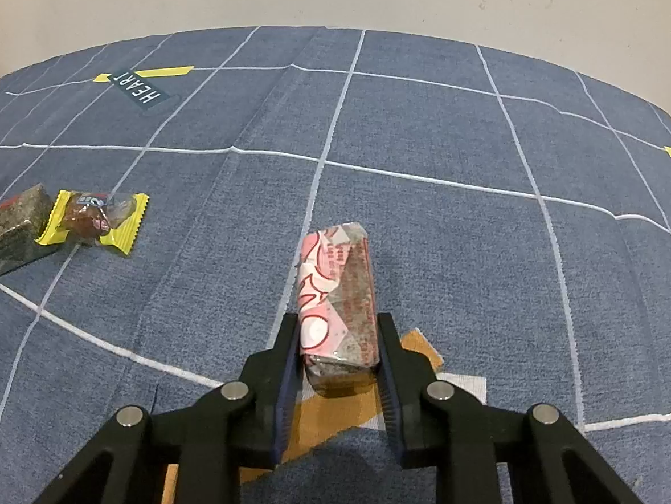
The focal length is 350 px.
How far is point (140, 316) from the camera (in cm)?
13.0
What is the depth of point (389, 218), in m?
0.17
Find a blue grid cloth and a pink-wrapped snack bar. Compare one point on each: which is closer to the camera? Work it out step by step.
Blue grid cloth: pixel (577, 268), depth ≈ 14.3 cm
Pink-wrapped snack bar: pixel (336, 311), depth ≈ 10.3 cm
Comparison: 10.3 < 14.3
Closer: pink-wrapped snack bar
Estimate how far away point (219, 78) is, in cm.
27.0
